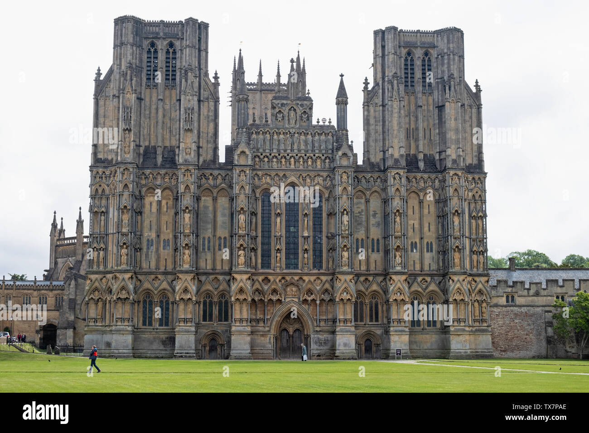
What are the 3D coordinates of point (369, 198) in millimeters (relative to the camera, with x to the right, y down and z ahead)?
(7104, -1749, 69938)

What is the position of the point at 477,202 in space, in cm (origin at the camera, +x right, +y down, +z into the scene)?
(1747, -132, 6994)

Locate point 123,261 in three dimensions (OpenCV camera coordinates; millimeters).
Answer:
(-15241, 3987, 65562)

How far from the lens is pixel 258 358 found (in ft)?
216

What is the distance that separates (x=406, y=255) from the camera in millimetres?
68875

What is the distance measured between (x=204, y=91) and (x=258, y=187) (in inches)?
435

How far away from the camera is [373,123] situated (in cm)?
7212

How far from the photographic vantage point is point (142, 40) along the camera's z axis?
236 ft

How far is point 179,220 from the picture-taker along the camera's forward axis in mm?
66750

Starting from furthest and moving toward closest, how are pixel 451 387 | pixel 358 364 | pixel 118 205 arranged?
1. pixel 118 205
2. pixel 358 364
3. pixel 451 387

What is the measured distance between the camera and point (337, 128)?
70375 millimetres

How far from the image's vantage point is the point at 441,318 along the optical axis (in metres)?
68.4

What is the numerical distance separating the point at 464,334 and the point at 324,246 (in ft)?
49.6

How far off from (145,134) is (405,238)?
1045 inches

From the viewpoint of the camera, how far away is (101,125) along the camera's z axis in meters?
69.9

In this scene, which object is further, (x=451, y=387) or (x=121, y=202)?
(x=121, y=202)

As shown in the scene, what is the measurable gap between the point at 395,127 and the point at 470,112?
8395 mm

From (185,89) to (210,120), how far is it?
374 cm

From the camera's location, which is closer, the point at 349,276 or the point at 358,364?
the point at 358,364

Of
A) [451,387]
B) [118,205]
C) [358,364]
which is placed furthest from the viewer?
[118,205]

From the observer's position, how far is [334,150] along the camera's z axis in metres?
69.4

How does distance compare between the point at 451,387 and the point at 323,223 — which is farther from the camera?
the point at 323,223
